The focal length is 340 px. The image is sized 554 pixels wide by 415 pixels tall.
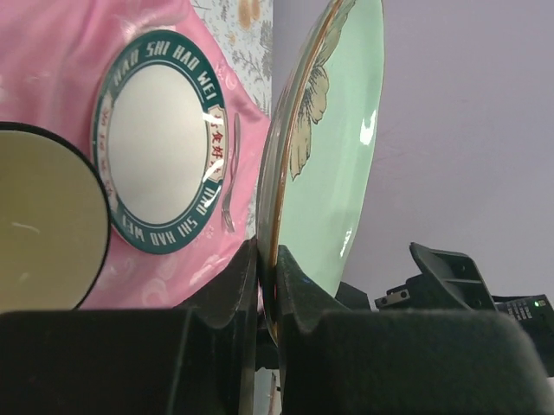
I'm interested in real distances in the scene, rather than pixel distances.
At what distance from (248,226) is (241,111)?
193 mm

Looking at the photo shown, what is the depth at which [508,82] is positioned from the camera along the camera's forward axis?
50.6cm

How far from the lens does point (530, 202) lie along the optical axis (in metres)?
0.543

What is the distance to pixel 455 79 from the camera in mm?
528

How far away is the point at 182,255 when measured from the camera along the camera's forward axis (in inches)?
15.02

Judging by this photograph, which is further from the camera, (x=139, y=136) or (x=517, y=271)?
(x=517, y=271)

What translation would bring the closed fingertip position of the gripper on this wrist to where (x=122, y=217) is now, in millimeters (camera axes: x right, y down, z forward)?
(-116, -13, 120)

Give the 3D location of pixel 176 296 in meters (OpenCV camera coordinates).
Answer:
(-0.106, 0.097, 0.383)

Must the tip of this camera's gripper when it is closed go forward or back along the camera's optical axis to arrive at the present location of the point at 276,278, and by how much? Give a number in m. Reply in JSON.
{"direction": "back", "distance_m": 0.032}

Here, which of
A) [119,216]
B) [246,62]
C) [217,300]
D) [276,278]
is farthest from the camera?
[246,62]

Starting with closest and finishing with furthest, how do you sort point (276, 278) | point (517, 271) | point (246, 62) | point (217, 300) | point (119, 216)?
point (217, 300) < point (276, 278) < point (119, 216) < point (246, 62) < point (517, 271)

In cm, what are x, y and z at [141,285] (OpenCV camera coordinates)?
(-12.1, 7.1, 31.9)

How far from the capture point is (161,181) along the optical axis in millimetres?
324

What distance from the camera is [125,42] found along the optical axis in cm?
23.9

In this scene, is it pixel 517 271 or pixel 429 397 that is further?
pixel 517 271

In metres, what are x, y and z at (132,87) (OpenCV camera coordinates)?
(-0.111, -0.099, 0.270)

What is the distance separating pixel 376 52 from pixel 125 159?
202 millimetres

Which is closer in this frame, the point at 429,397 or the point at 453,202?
the point at 429,397

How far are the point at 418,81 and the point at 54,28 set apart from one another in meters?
0.515

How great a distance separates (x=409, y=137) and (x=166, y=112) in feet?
1.396

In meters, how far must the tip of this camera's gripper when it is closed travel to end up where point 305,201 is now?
0.047

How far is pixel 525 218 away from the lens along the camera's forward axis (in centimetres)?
55.2

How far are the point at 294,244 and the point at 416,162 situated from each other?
1.583 feet

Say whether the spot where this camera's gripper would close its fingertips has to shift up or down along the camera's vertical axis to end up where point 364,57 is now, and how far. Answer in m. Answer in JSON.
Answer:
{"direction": "up", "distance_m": 0.109}

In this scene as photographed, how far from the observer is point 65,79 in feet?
0.701

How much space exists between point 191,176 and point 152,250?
10.2cm

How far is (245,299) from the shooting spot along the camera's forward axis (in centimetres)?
8.7
